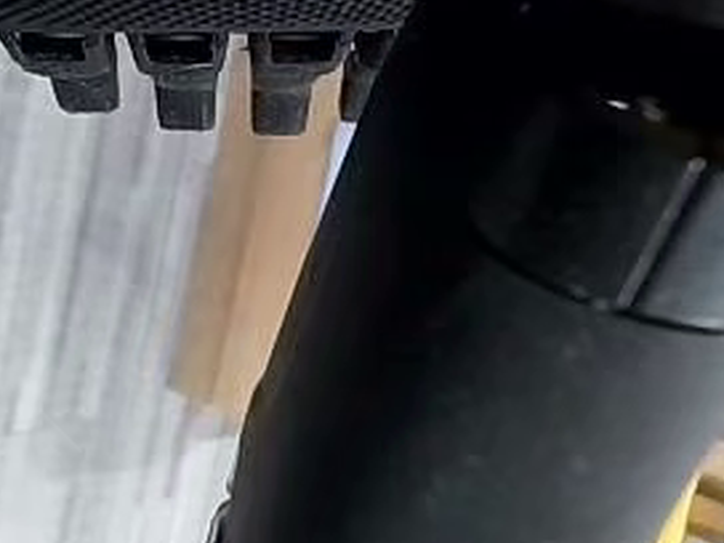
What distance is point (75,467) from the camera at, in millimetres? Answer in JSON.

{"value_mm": 1132}

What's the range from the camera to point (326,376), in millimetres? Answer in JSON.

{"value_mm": 86}

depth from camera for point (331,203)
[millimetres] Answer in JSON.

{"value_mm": 84}

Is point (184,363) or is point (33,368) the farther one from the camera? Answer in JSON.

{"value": "point (184,363)"}

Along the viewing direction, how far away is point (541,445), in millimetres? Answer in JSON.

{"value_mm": 80}

